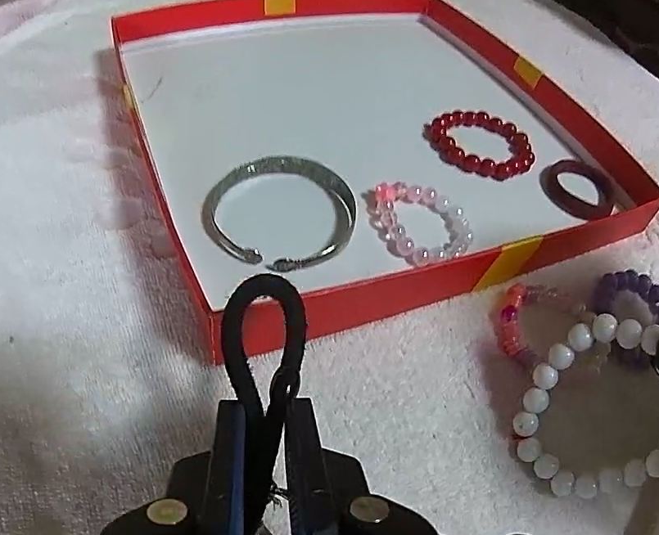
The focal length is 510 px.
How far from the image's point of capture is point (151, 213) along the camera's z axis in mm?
221

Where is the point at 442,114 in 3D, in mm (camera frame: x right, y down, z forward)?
(68, -89, 280)

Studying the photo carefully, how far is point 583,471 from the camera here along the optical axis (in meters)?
0.163

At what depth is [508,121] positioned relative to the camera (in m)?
0.306

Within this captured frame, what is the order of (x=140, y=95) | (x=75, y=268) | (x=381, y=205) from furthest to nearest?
(x=140, y=95) → (x=381, y=205) → (x=75, y=268)

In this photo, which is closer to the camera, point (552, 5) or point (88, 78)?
point (88, 78)

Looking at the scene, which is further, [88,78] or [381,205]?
[88,78]

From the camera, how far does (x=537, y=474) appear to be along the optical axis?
162 millimetres

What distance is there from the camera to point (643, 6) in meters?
0.658

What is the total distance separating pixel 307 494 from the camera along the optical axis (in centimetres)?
8.4

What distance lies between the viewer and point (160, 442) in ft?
0.506

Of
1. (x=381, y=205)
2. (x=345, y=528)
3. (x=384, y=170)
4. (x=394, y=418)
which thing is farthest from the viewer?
(x=384, y=170)

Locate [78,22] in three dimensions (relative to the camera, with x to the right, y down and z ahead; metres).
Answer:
(-0.215, -0.223, 0.369)

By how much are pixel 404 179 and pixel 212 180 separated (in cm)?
9.4

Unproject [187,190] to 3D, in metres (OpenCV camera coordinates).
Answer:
(-0.064, -0.036, 0.222)

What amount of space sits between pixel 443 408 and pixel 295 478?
10.0 centimetres

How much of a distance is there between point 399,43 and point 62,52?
0.258 m

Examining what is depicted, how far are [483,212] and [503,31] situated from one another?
310mm

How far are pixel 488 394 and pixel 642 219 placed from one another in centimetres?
15.5

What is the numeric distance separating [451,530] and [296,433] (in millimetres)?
84

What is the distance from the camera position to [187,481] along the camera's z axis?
90 mm

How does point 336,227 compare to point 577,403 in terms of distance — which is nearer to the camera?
point 577,403

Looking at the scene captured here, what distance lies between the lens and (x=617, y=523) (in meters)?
0.152
